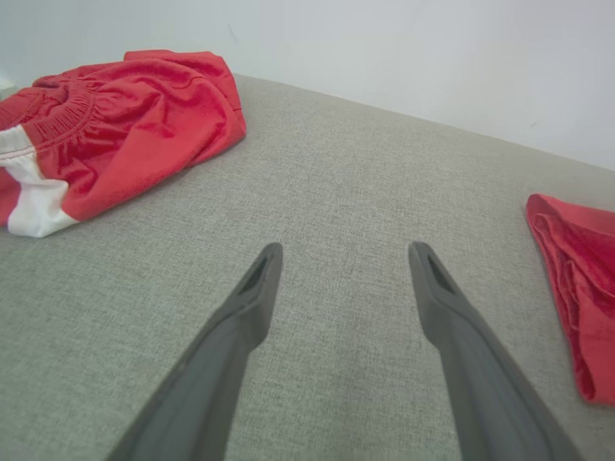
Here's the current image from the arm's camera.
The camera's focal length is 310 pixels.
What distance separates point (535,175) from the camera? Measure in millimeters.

307 millimeters.

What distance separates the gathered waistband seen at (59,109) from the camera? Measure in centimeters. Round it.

21 centimeters.

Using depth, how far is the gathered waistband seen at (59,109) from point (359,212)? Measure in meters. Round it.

0.21 meters.

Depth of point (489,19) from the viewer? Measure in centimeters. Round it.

47 centimeters.

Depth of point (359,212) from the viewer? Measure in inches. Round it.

9 inches.

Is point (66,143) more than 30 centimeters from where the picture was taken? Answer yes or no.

No.

